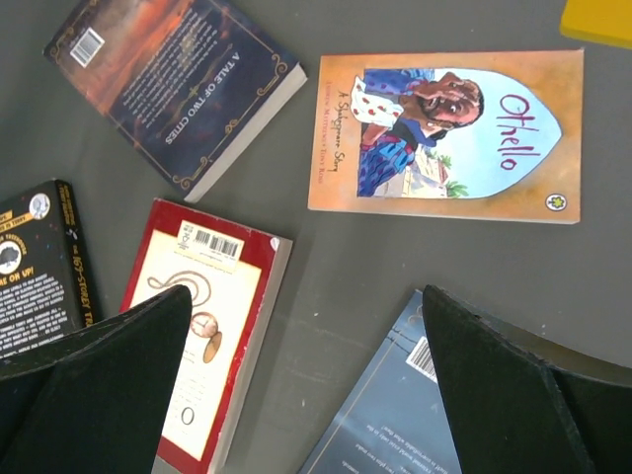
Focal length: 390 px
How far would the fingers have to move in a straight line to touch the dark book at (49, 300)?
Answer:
Approx. 0.301 m
